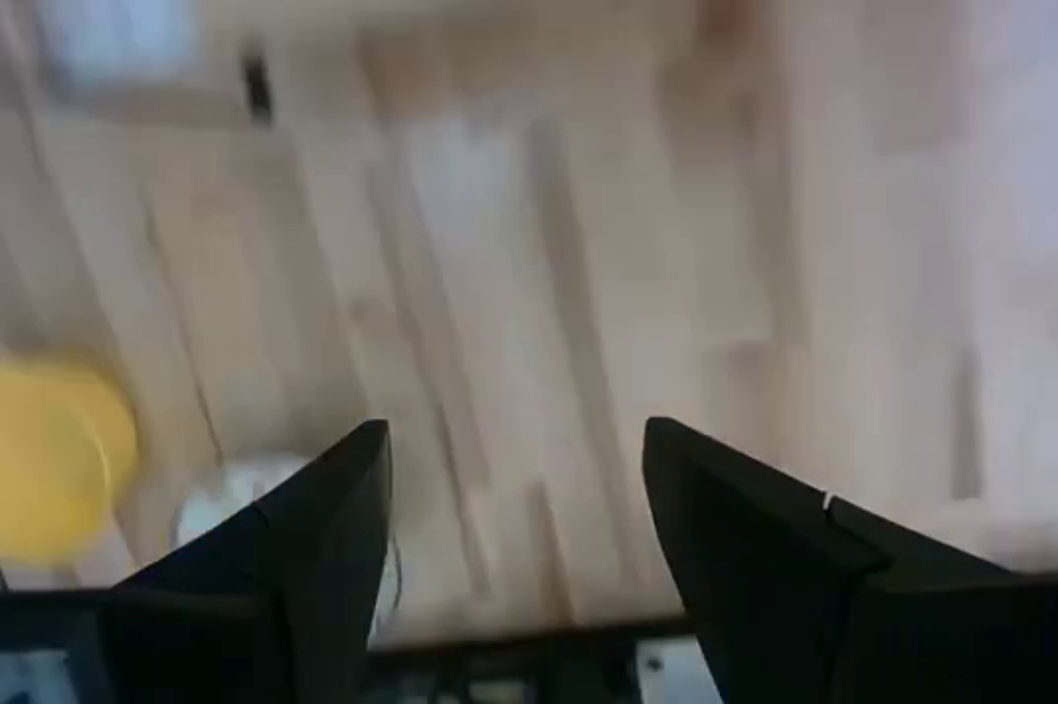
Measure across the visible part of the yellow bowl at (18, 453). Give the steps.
Real size ≈ 11.8 cm
Edge pixels: (13, 563), (22, 356)
Apparent size = sqrt((22 - 13)^2 + (563 - 356)^2) = 207 px
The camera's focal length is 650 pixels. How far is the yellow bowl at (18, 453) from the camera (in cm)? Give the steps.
Distance = focal length * real size / apparent size = 650 * 11.8 / 207 = 37.1 cm
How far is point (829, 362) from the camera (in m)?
0.314
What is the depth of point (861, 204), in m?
0.293
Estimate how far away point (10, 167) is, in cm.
34.0
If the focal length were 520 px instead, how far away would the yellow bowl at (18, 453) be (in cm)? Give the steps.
Distance = focal length * real size / apparent size = 520 * 11.8 / 207 = 29.6 cm
